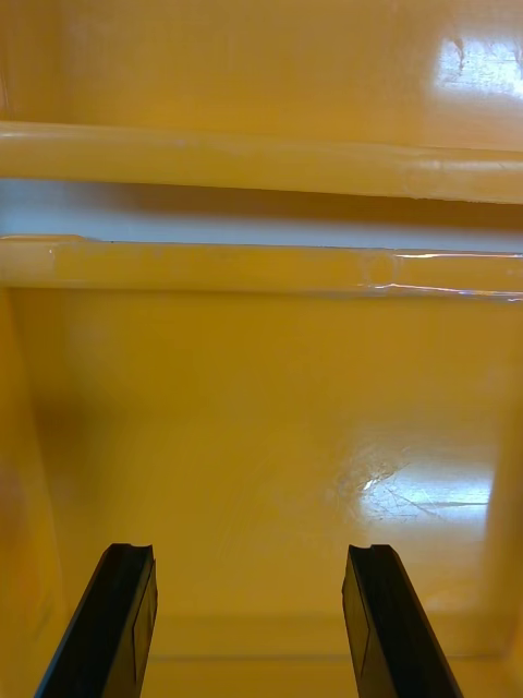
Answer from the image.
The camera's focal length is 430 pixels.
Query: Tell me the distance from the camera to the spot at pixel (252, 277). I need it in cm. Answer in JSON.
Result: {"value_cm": 13.8}
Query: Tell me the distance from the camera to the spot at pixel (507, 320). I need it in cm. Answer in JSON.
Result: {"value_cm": 21.5}
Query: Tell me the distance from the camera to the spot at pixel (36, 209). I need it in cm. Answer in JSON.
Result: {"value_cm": 19.0}
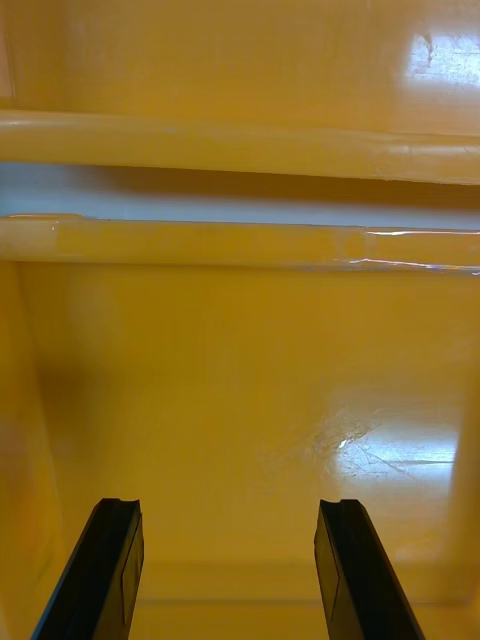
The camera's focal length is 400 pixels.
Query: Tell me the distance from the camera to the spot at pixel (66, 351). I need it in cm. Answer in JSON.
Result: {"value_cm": 22.1}
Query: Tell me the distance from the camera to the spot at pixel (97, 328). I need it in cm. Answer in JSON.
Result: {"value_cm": 21.7}
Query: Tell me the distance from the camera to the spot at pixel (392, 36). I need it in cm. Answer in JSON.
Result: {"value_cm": 17.1}
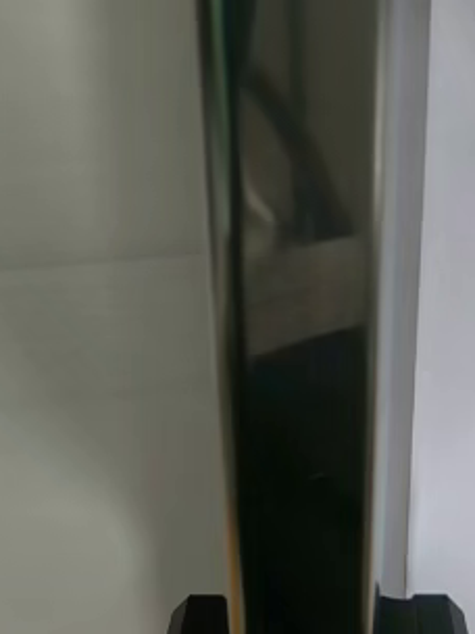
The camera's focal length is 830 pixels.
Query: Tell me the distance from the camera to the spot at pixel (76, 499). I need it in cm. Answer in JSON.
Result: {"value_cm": 12.0}
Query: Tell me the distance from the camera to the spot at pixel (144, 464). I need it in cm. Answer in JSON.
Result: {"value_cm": 11.8}
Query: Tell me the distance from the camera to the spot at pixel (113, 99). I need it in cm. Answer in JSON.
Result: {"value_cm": 9.2}
